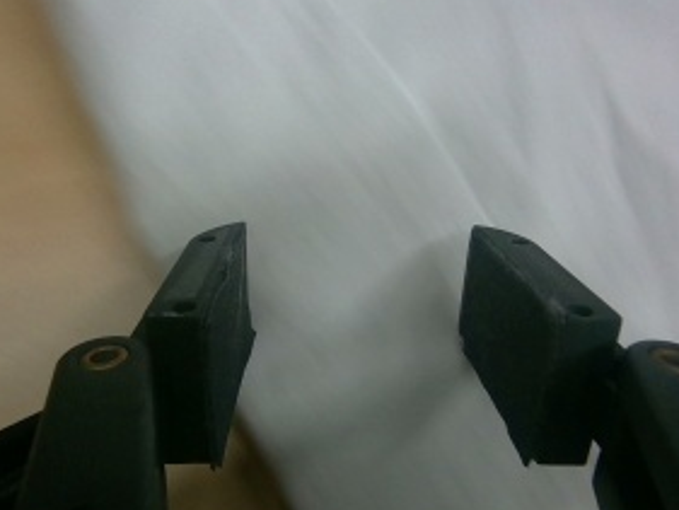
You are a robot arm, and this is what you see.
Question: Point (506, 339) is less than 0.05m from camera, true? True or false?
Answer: false

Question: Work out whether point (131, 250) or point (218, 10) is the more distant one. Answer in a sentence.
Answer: Point (218, 10) is more distant.

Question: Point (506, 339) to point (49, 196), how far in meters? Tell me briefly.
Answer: Estimated: 0.113m.

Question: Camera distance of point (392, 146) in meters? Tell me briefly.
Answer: Looks like 0.136m.

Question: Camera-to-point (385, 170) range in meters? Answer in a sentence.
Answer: I'd estimate 0.132m.

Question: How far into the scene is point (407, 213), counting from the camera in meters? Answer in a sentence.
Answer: It's roughly 0.129m from the lens.

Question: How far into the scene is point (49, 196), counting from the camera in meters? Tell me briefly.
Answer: About 0.129m.

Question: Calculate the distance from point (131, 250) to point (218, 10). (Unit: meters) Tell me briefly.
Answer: Approximately 0.070m.

